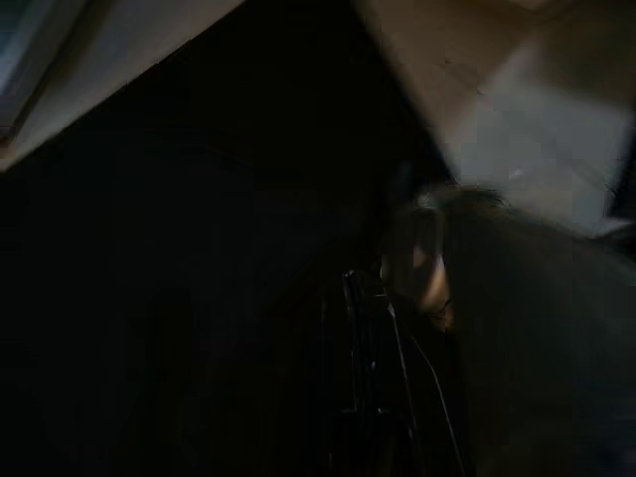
**Question:** Which is farther from the spot the photo was taken from, the surface at (356, 403) or the surface at (442, 143)?
**Answer:** the surface at (442, 143)

**Question:** the camera and the surface at (383, 323) more than 0.039 m apart?
**Answer:** yes

**Question:** For the log: distance between the surface at (21, 135) and the surface at (383, 323)? Roughly is fine.
**Answer:** 0.68 m

**Question:** Depth estimate for the surface at (40, 34), please. Roughly is fine.
**Answer:** 0.51 m

**Question:** Does the camera see the surface at (21, 135) at a greater distance than the surface at (364, 280)?
**Answer:** yes

**Question:** Range to the surface at (384, 298)? Roughly is fine.
**Answer:** 0.09 m

